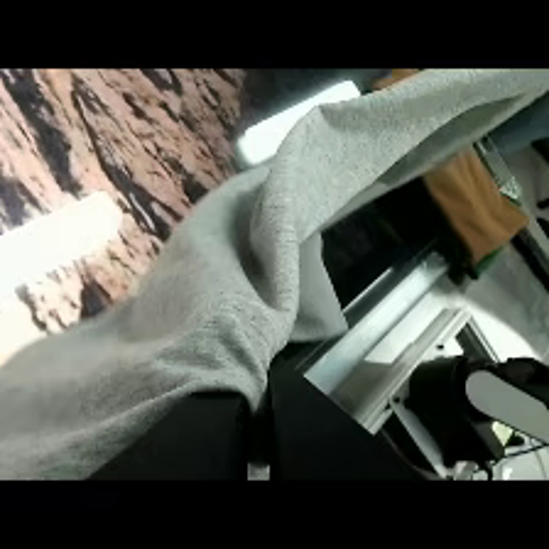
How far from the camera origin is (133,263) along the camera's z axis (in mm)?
646

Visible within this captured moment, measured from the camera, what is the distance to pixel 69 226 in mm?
619

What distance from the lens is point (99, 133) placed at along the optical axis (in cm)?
66.5

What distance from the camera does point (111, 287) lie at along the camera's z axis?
624 millimetres

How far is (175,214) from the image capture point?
692 millimetres

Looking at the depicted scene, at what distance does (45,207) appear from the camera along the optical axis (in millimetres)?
610

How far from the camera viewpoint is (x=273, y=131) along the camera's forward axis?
2.649 ft

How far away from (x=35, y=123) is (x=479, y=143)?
74.1 cm

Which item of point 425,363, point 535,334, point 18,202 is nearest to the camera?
point 18,202

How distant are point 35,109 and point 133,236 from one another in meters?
0.17

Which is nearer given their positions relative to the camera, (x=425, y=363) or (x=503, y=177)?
(x=425, y=363)

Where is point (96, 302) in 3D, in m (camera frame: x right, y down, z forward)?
(-0.165, 0.019, 0.612)

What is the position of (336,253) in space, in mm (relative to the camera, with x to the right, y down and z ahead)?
(113, -42, 816)

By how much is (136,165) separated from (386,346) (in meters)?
0.41

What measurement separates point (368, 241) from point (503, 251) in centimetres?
33.0

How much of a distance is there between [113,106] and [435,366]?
0.51 metres

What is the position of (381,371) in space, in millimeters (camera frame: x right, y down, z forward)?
(168, 117, 788)

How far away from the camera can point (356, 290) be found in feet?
2.69

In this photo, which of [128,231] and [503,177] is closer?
[128,231]

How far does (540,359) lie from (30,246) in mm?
835

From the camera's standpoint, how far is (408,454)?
0.76m

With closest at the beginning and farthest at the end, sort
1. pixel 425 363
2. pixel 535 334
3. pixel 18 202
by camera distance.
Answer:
pixel 18 202 → pixel 425 363 → pixel 535 334

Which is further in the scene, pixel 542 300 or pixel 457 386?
pixel 542 300
